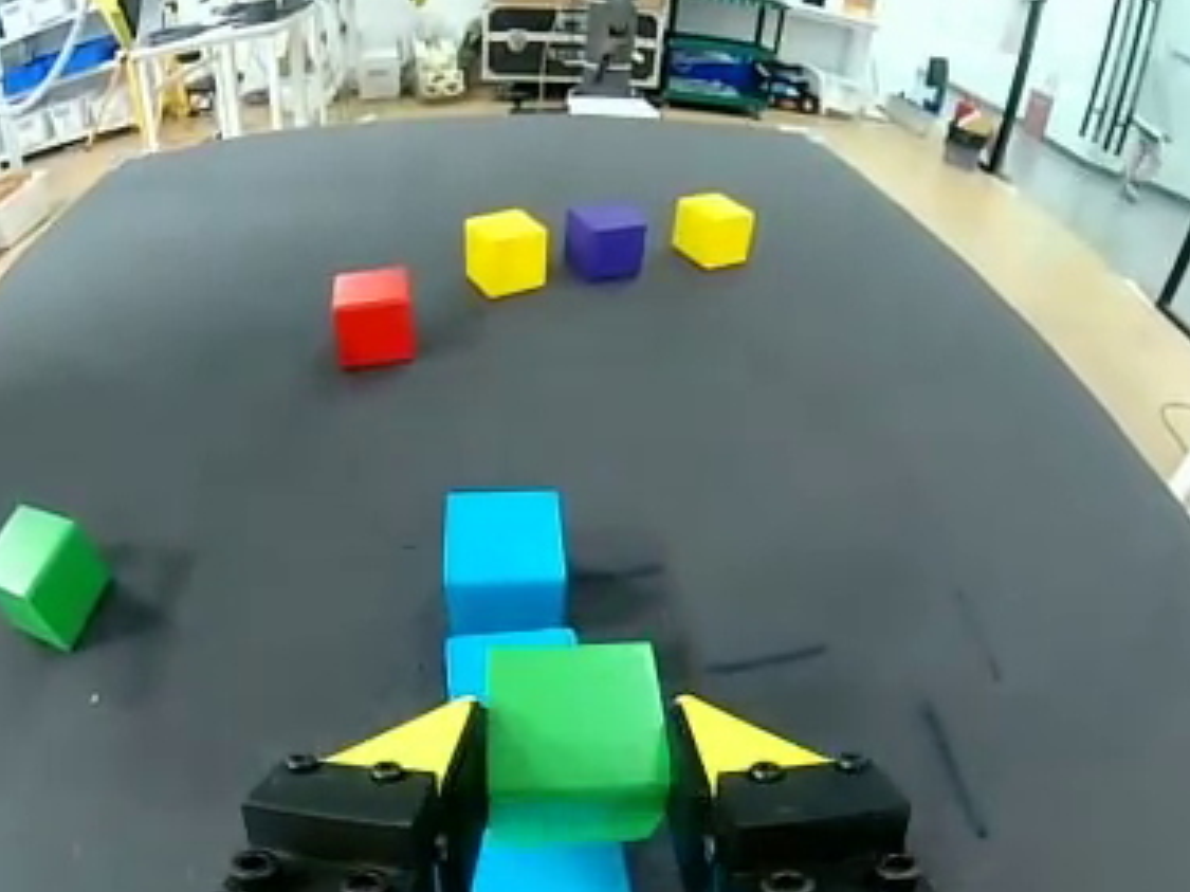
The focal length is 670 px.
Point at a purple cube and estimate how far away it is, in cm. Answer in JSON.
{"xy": [604, 233], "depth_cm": 30.7}
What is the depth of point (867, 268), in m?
0.376
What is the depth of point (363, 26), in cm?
321.4
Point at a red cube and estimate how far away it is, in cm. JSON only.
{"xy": [372, 296], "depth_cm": 24.9}
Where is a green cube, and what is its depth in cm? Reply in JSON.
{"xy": [575, 715], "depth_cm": 10.6}
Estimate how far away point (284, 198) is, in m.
0.388
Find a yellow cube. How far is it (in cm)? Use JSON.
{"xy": [506, 239], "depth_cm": 29.4}
